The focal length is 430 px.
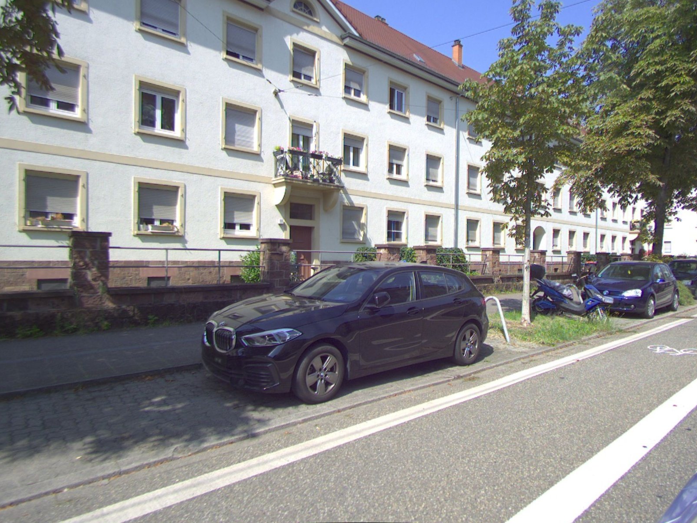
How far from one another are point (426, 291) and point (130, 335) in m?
4.75

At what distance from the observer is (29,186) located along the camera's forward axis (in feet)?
39.1

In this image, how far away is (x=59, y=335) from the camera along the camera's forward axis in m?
6.92

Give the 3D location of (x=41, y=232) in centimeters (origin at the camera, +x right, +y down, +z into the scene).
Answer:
(-830, -76, 1198)

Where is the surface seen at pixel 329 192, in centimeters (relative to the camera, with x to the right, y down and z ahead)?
(-78, -272, 1763)

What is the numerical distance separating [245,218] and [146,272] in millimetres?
3855

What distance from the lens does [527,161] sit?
28.2 ft

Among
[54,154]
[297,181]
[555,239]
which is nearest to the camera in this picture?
[54,154]

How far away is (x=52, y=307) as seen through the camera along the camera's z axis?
7121 millimetres

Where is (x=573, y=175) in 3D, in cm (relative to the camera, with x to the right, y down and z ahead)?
(917, -335, 1727)

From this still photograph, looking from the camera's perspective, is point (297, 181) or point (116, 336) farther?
point (297, 181)

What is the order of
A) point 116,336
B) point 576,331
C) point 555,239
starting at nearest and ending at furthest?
point 116,336 → point 576,331 → point 555,239

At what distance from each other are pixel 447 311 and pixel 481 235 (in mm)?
20334

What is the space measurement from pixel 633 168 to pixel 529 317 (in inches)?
331

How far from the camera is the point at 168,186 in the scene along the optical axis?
14.2 meters

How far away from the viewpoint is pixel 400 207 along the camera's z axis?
67.9 feet

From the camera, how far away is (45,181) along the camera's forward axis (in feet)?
39.9

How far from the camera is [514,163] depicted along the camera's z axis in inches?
334

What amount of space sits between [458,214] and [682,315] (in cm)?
1315

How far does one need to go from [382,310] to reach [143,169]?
11227 mm

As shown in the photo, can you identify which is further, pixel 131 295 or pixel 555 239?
pixel 555 239

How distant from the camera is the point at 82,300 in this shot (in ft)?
24.3
